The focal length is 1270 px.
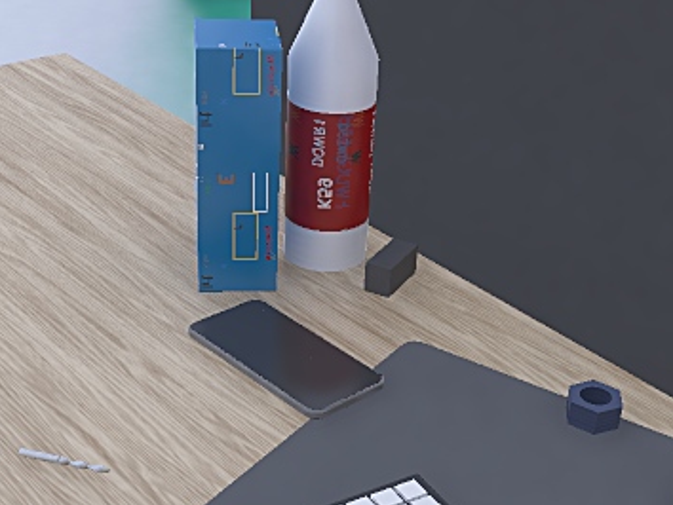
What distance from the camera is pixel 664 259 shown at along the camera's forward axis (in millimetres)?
1328

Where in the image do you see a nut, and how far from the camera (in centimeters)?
(594, 407), 93.1 centimeters

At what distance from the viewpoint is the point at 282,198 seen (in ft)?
4.156

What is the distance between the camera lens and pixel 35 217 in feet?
3.953

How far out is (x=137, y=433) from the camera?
0.913 metres

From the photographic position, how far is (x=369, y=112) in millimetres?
1087

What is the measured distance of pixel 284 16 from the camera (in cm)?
172.2

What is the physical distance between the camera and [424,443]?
3.009ft

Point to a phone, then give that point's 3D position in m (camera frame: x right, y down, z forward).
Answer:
(286, 357), at (-0.039, 0.082, 0.995)

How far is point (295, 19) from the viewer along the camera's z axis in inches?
67.12

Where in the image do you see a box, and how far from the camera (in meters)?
(236, 152), 1.038 meters
